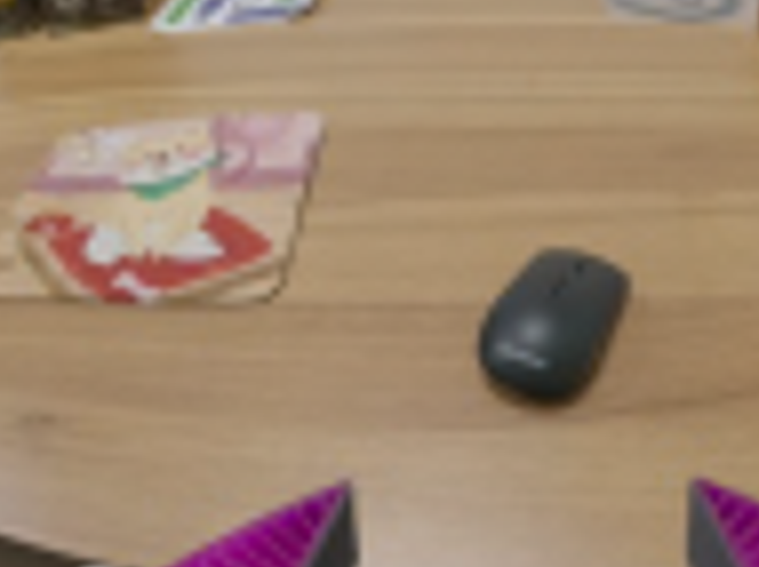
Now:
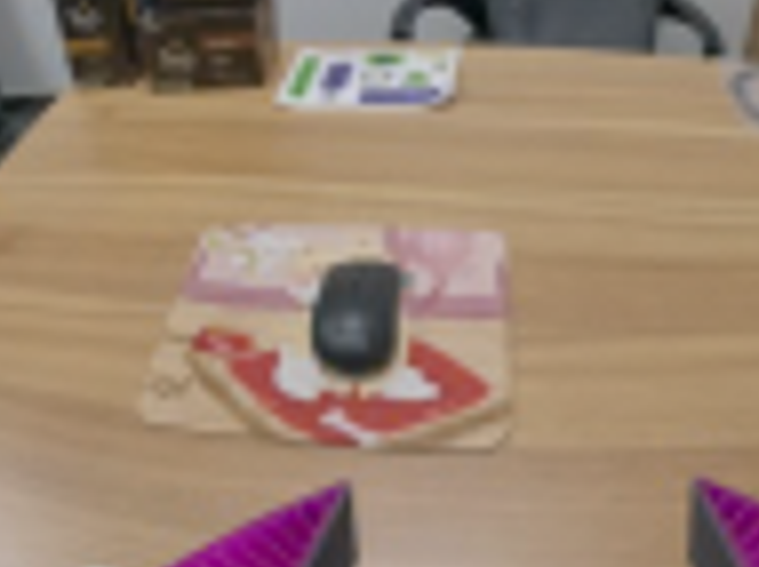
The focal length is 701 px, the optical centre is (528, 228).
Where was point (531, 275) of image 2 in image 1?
[343, 148]
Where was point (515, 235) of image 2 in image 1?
[337, 114]
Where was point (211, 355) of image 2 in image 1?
[38, 235]
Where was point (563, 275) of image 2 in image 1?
[376, 146]
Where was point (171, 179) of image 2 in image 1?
[46, 101]
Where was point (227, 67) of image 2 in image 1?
[112, 3]
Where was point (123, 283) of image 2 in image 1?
out of view
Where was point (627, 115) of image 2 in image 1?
[485, 11]
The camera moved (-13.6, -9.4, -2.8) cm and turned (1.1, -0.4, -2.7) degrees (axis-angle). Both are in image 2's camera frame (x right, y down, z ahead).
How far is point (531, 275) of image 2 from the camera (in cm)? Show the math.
In image 1: (343, 148)
Lens distortion: small
Without the rotation = (343, 148) rotated by (-1.1, 0.4, 2.7) degrees = (352, 153)
Disparity in x = 352 − 531 = -179 px
Pixels from centre = 352 − 528 = -176 px
Depth = (focal length × move right − pixels from centre × move ahead) ÷ disparity = (701 × (-13.6) − (-176) × (-2.8)) ÷ (-179) = (-9533.6 − 492.8) ÷ (-179) = -10026.4 ÷ (-179) = 56.0 cm
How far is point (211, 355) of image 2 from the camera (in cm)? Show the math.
In image 1: (38, 235)
Lens distortion: too large to triangulate
Depth by eye ≈ 45.9 cm
